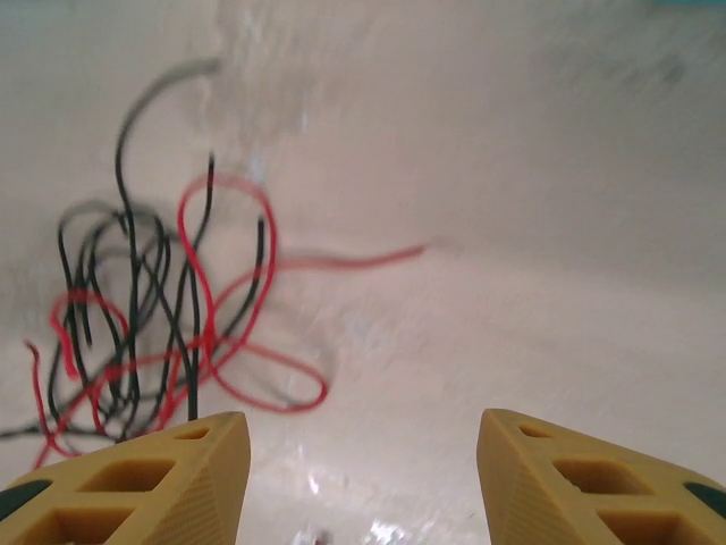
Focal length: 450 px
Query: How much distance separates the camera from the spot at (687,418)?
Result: Depth: 19 cm.
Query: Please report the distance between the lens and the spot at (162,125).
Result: The spot at (162,125) sits about 28 cm away.
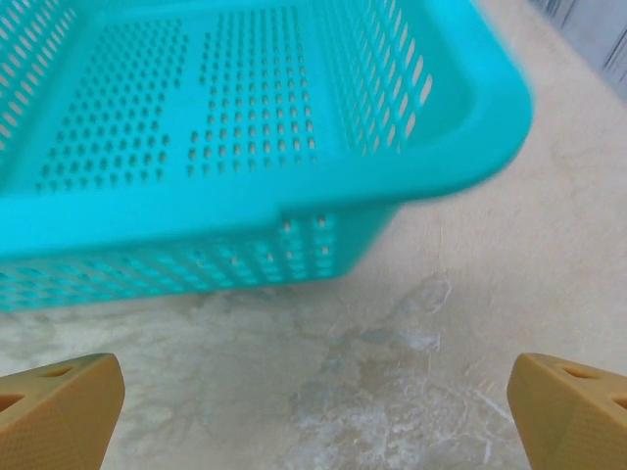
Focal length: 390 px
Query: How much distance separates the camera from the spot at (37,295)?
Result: Depth: 15 cm.
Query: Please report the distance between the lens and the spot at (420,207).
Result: The spot at (420,207) sits about 21 cm away.
